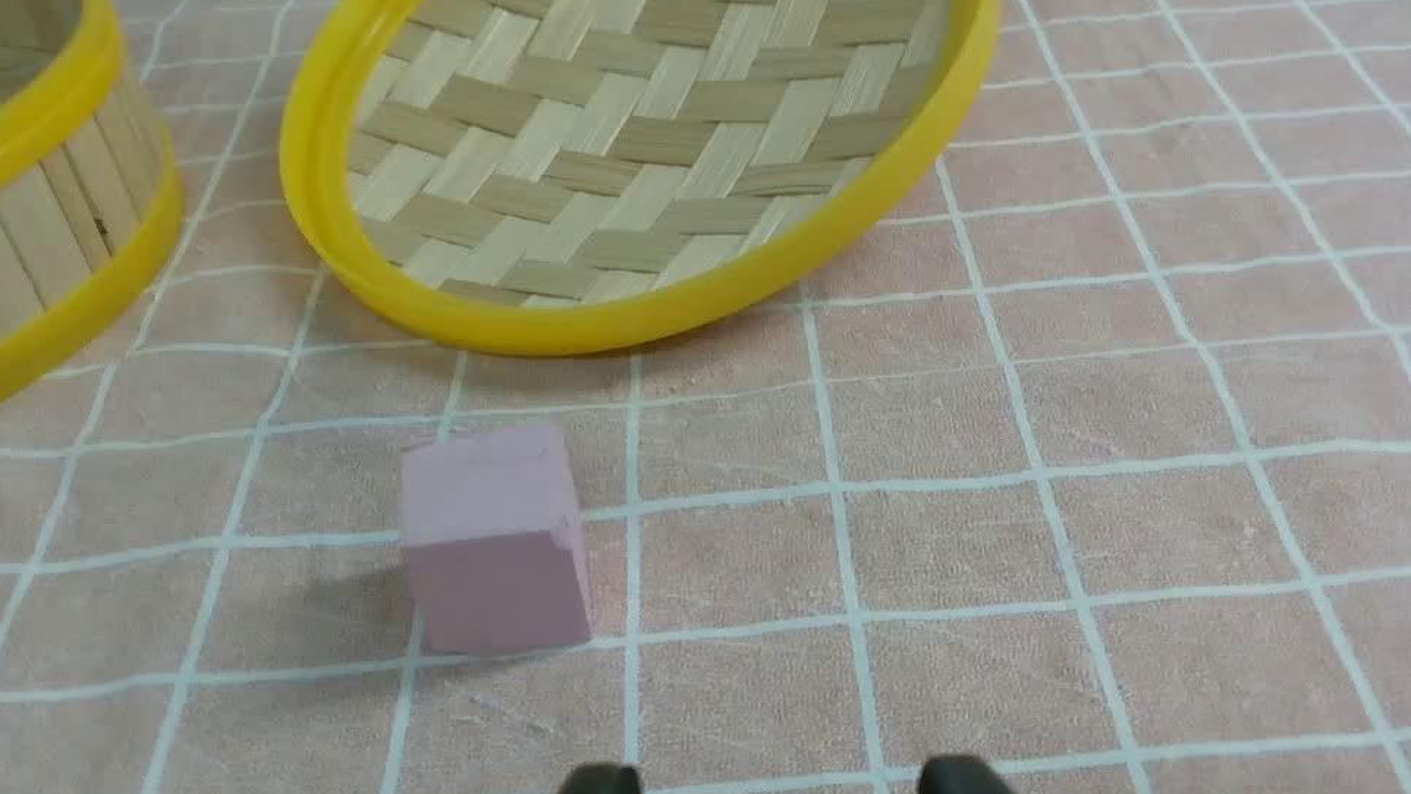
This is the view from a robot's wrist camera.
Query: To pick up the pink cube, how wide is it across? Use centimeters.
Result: 3.5
